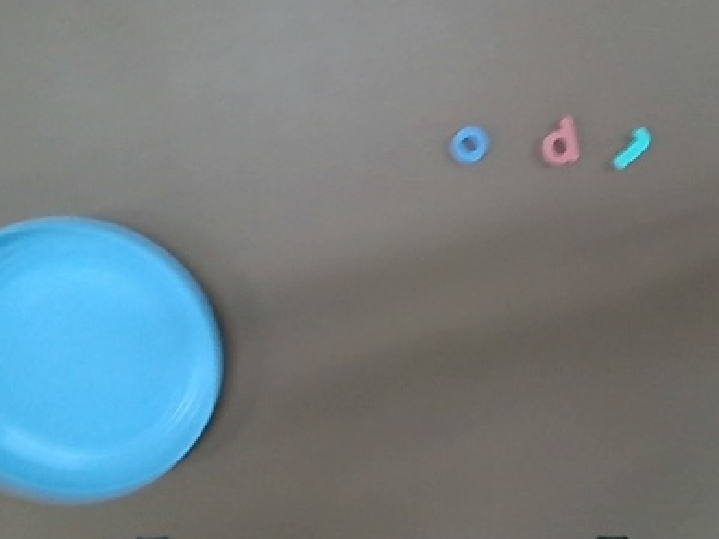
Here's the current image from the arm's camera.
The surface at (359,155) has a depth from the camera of fifty-one centimetres.
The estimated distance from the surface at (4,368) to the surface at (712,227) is fifty-three centimetres.
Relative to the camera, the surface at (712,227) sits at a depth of fifty-three centimetres.
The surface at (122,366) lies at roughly fifty-two centimetres from the camera.
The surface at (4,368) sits fifty-two centimetres from the camera.
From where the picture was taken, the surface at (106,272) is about fifty-one centimetres away.
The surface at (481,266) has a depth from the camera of fifty-three centimetres.
